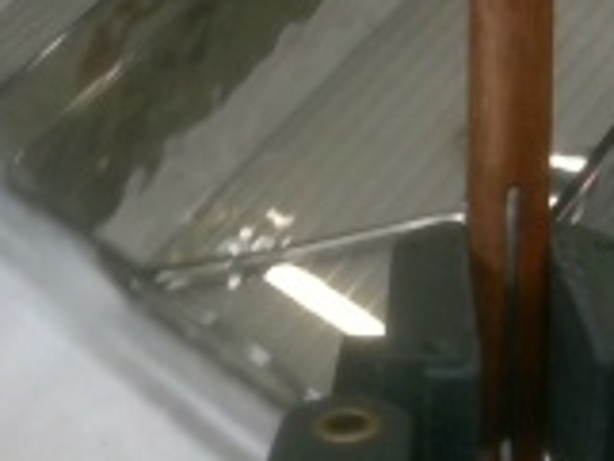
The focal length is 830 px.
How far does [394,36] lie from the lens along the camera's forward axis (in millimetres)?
368

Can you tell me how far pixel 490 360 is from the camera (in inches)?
3.59

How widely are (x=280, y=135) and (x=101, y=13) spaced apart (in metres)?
0.085

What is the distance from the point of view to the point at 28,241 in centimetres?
35.8

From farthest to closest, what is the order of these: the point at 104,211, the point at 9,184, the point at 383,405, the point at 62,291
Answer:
the point at 62,291 > the point at 104,211 > the point at 9,184 > the point at 383,405

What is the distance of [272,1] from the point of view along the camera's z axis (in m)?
0.320

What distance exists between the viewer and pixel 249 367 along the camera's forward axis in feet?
0.704

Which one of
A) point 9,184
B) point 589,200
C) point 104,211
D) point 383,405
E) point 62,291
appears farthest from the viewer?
point 62,291

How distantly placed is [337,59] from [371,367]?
0.296m

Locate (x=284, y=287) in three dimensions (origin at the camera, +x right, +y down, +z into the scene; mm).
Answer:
(-7, 21, 311)

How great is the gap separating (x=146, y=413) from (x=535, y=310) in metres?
0.231

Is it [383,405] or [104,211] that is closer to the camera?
[383,405]

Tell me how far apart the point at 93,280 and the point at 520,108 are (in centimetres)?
27.5

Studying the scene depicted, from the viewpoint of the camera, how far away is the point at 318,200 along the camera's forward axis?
1.079ft

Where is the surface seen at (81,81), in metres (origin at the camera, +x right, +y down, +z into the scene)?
(-0.079, -0.054, 0.314)

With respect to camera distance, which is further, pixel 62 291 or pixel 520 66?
pixel 62 291

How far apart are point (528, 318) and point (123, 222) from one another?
24.3 cm

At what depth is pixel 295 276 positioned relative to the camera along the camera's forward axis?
12.28 inches

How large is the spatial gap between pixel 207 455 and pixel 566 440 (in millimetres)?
218

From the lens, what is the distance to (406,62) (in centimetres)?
35.7

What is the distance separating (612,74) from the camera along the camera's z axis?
0.325 m

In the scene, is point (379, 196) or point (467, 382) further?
point (379, 196)

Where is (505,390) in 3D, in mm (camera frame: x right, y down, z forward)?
(22, 18, 91)
